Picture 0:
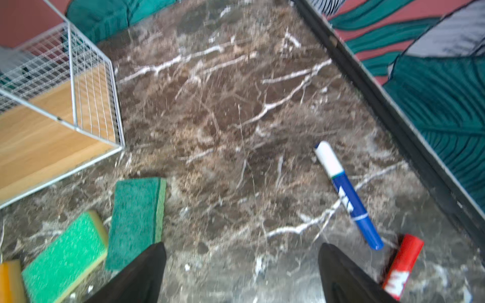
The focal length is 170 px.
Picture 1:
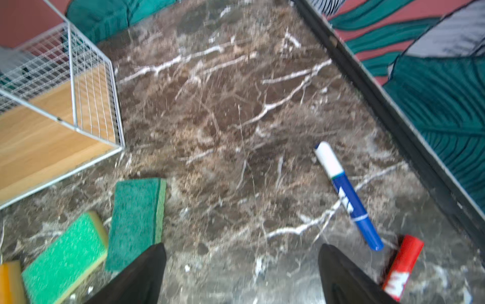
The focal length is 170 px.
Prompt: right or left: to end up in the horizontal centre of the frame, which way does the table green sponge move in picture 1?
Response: right

